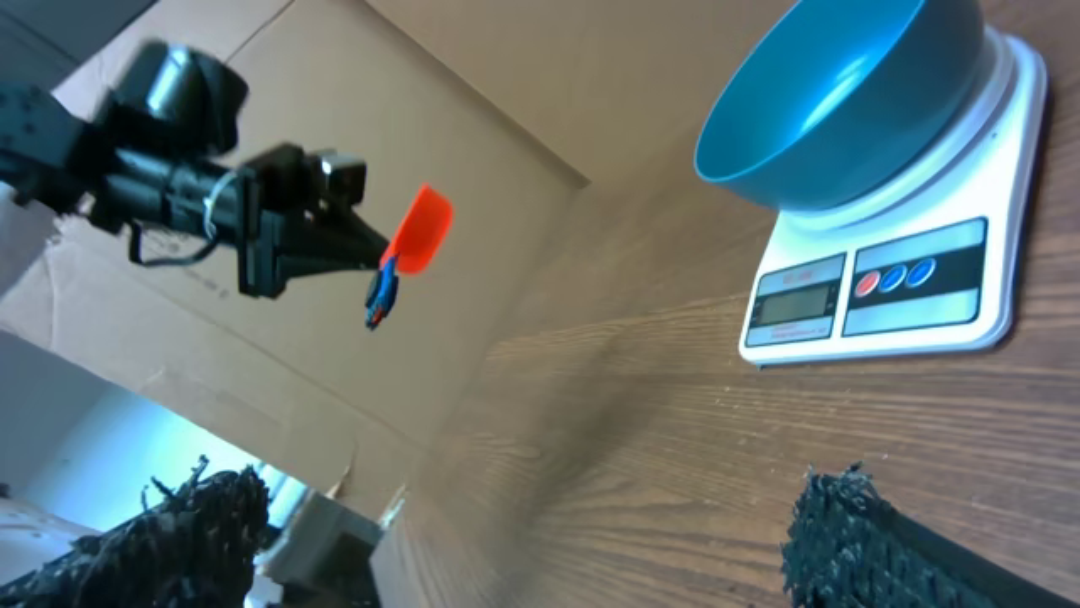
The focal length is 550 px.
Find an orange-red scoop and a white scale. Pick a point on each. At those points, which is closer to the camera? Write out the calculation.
Orange-red scoop: pixel (426, 225), depth ≈ 37.2 cm
White scale: pixel (886, 271), depth ≈ 28.7 cm
Comparison: 28.7 < 37.2
Closer to the camera: white scale
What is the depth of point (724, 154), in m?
0.38
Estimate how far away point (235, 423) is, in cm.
86.0
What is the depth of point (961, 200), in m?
0.27
